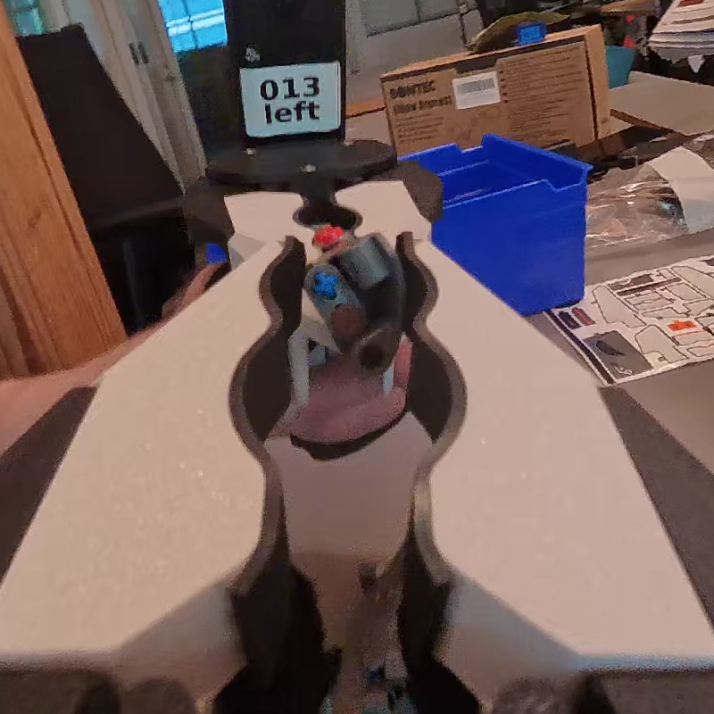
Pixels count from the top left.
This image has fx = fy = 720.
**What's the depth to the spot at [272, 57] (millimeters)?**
About 268 millimeters.

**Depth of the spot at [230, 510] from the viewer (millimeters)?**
About 77 millimeters.

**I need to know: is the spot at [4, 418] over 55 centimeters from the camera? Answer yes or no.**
No.

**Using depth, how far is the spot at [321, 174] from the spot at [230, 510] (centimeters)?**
About 19.5 centimeters.

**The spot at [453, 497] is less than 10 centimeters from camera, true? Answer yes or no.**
Yes.

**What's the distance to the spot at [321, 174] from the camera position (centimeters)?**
About 25.4 centimeters.

